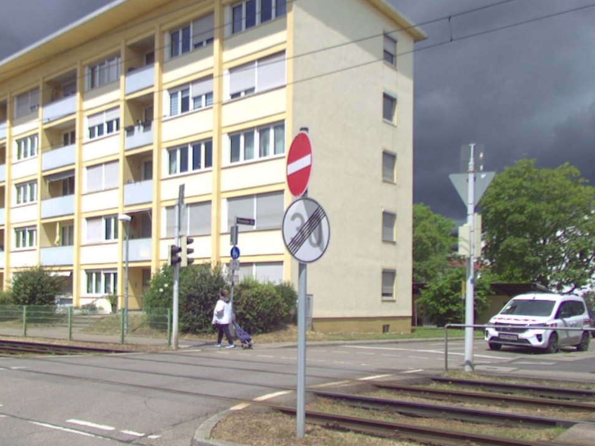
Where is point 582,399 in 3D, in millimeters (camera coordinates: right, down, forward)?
(4548, 2797, 10545)

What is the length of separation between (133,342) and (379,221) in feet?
43.3

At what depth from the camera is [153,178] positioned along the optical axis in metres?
30.7

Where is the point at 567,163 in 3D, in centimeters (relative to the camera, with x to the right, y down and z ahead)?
(2205, -464, 5585)

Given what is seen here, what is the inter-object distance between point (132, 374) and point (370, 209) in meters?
18.4

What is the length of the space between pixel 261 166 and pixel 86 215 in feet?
38.5

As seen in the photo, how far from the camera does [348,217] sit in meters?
26.3

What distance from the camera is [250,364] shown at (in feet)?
42.4

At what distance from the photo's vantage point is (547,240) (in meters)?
53.3

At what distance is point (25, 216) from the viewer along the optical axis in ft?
113

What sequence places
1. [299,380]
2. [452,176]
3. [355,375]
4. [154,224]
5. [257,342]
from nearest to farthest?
1. [299,380]
2. [355,375]
3. [452,176]
4. [257,342]
5. [154,224]

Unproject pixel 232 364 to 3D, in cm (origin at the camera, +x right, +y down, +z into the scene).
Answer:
(-137, 292, 1292)

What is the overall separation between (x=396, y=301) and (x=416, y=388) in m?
18.9

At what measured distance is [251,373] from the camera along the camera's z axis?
11.2 m

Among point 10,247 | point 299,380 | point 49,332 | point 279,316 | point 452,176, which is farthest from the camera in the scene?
point 10,247

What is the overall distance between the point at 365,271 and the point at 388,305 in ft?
8.06

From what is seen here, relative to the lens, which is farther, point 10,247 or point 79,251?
point 10,247

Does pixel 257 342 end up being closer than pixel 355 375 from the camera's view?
No

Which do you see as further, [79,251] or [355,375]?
[79,251]

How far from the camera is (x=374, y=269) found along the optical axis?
2778 centimetres

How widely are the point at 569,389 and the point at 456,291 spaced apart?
95.7ft

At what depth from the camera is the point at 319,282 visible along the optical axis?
24.2 metres

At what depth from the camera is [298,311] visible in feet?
74.5
